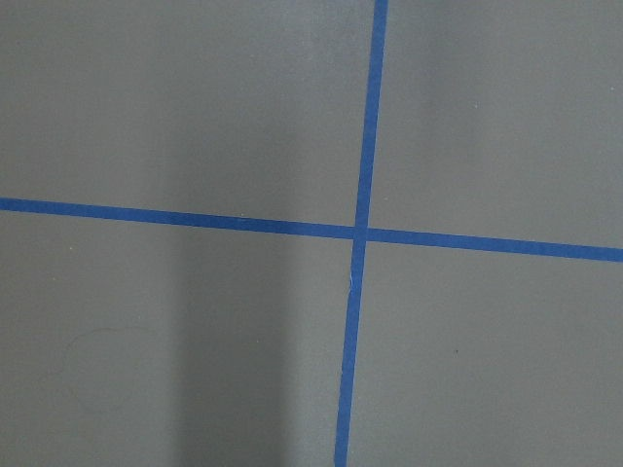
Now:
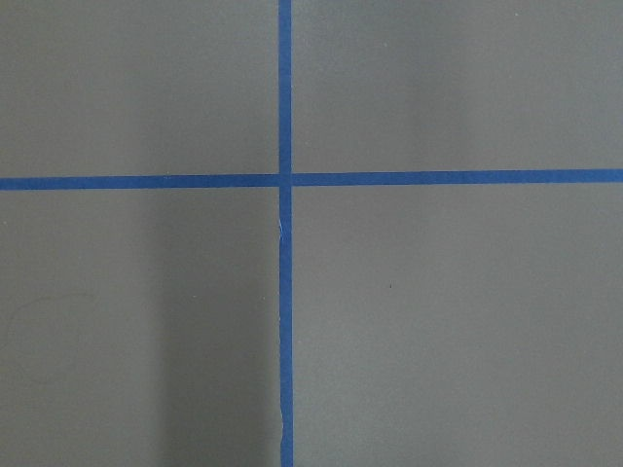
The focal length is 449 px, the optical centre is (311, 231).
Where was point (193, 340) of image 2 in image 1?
[251, 385]
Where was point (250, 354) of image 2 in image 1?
[308, 405]
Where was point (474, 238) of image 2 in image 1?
[547, 311]
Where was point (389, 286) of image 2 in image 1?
[456, 350]
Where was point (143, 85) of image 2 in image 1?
[224, 123]
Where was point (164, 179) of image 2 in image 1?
[237, 221]
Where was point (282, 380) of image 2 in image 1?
[339, 434]
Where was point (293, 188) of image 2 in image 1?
[368, 242]
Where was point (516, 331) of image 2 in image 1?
[580, 407]
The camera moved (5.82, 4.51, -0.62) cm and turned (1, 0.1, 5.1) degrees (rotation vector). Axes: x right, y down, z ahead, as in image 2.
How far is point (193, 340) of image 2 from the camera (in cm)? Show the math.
In image 1: (251, 385)
Lens distortion: small
With the camera's turn undone = (251, 385) rotated by (-1, -0.1, -5.1) degrees = (264, 399)
Shift in x = 264 − 193 = 71 px
Pixels from centre = 264 − 311 = -47 px
Depth = (focal length × move right − pixels from centre × move ahead) / shift = (449 × 5.82 − (-47) × (-0.62)) / 71 = (2613.18 − 29.14) / 71 = 2584.04 / 71 = 36.4 cm
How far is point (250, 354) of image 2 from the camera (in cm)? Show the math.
In image 1: (308, 405)
Lens distortion: small
With the camera's turn undone = (308, 405) rotated by (-1, -0.1, -5.1) degrees = (323, 414)
Shift in x = 323 − 250 = 73 px
Pixels from centre = 323 − 311 = 12 px
Depth = (focal length × move right − pixels from centre × move ahead) / shift = (449 × 5.82 − 12 × (-0.62)) / 73 = (2613.18 − (-7.44)) / 73 = 2620.62 / 73 = 35.9 cm
